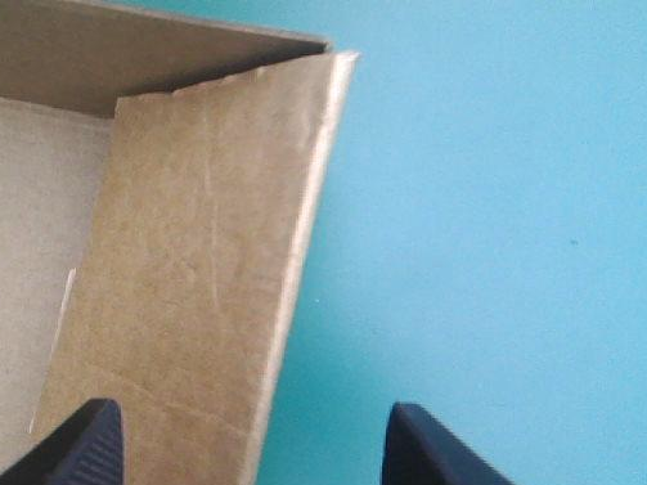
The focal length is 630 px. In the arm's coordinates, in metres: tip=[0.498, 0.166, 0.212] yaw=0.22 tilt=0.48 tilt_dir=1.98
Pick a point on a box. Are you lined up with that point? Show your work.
Box: at (80, 183)
Spot straight below the gripper: (257, 435)
Offset right in the image ~ -0.080 m
Offset up in the image ~ 0.082 m
Image right, in the arm's axes = (cos(yaw), sin(yaw)) = (cos(0.22), sin(0.22)) = (0.976, 0.218)
Image up, in the arm's axes = (-sin(yaw), cos(yaw)) = (-0.218, 0.976)
Move = offset right * image right + offset up * image up = -0.080 * (0.976, 0.218) + 0.082 * (-0.218, 0.976) = (-0.096, 0.063) m
Target = tip + move = (0.498, 0.166) + (-0.096, 0.063) = (0.402, 0.229) m
Distance to move = sqrt((-0.096)**2 + 0.063**2) = 0.115 m
Lined up (within 0.02 m)? 0.115 >= 0.02, so no
